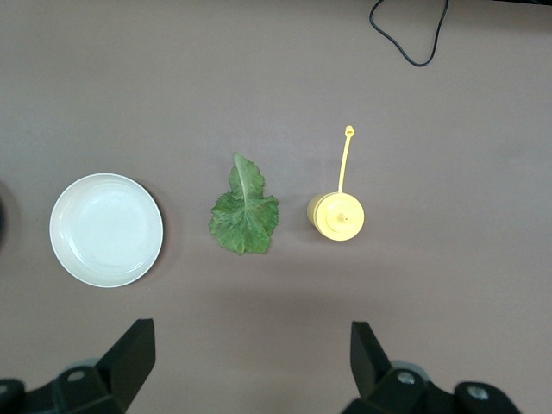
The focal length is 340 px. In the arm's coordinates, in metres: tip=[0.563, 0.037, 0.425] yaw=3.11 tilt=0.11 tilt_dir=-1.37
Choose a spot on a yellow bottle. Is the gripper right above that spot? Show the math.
Yellow bottle: pixel (336, 213)
Going straight down, the gripper lands at: (275, 239)
Offset right in the picture ≈ 0.080 m
Offset up in the picture ≈ 0.050 m
Picture right, in the arm's axes = (cos(yaw), sin(yaw)) = (cos(3.11), sin(3.11)) = (-1.000, 0.032)
Picture up, in the arm's axes = (-sin(yaw), cos(yaw)) = (-0.032, -1.000)
Move = offset right × picture right + offset up × picture up = 0.080 × (-1.000, 0.032) + 0.050 × (-0.032, -1.000) = (-0.082, -0.047) m
Goal = tip + move = (0.563, 0.037) + (-0.082, -0.047) = (0.481, -0.010) m
Distance to move = √((-0.082)² + (-0.047)²) = 0.095 m
Lined up (within 0.02 m)? 0.095 ≥ 0.02, so no
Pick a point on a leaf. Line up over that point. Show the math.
Leaf: pixel (244, 222)
Going straight down, the gripper lands at: (275, 239)
Offset right in the picture ≈ -0.054 m
Offset up in the picture ≈ 0.032 m
Picture right, in the arm's axes = (cos(yaw), sin(yaw)) = (cos(3.11), sin(3.11)) = (-1.000, 0.032)
Picture up, in the arm's axes = (-sin(yaw), cos(yaw)) = (-0.032, -1.000)
Move = offset right × picture right + offset up × picture up = -0.054 × (-1.000, 0.032) + 0.032 × (-0.032, -1.000) = (0.053, -0.034) m
Goal = tip + move = (0.563, 0.037) + (0.053, -0.034) = (0.616, 0.003) m
Distance to move = √(0.053² + (-0.034)²) = 0.063 m
Lined up already (within 0.02 m)? 0.063 ≥ 0.02, so no
